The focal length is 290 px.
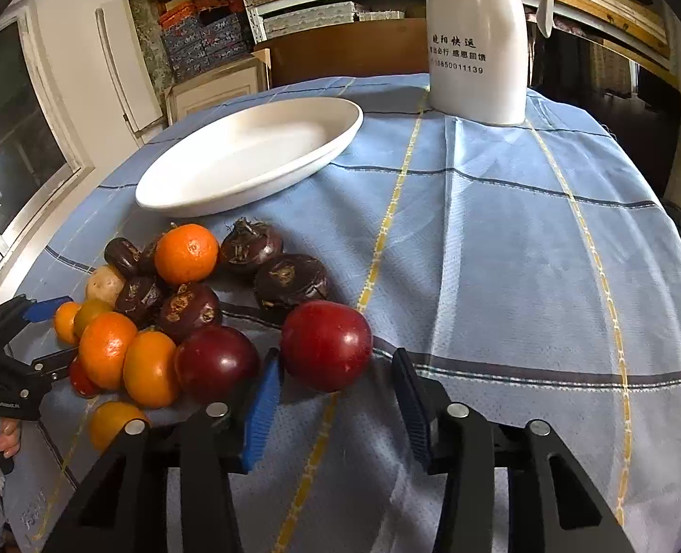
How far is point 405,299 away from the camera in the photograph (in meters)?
0.147

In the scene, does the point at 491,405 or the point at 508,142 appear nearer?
the point at 491,405

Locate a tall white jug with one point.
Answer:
(475,44)

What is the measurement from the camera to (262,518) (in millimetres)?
85

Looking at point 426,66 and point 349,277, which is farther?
point 426,66

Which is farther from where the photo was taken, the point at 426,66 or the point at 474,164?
the point at 426,66

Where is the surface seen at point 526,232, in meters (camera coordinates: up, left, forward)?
(0.030, -0.125, 0.164)

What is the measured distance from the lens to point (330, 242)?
7.21 inches

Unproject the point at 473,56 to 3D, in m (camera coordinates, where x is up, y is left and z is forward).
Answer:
(0.252, -0.151, 0.230)

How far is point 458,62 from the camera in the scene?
248 millimetres

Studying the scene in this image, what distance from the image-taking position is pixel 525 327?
0.123 metres

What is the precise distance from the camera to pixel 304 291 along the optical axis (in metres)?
0.138

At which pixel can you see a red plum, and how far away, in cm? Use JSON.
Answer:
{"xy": [326, 344], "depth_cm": 10.5}

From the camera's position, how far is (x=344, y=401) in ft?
0.385

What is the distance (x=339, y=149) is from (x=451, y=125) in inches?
6.30

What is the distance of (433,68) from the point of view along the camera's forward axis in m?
0.290

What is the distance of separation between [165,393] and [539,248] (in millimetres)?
231

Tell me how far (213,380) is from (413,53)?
1.174 metres

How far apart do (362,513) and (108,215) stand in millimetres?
452
